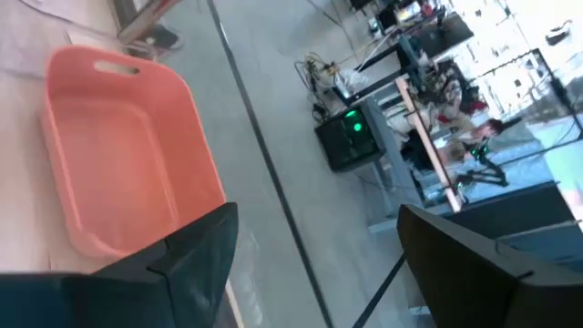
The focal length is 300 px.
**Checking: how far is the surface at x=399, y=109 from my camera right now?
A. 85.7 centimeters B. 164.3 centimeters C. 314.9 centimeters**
C. 314.9 centimeters

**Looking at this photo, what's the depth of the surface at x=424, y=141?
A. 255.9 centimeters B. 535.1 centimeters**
A. 255.9 centimeters

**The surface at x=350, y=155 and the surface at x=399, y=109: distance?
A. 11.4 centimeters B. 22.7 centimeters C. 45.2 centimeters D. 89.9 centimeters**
D. 89.9 centimeters

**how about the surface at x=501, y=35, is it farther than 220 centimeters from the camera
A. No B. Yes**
B. Yes

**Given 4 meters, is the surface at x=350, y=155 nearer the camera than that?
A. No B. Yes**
B. Yes

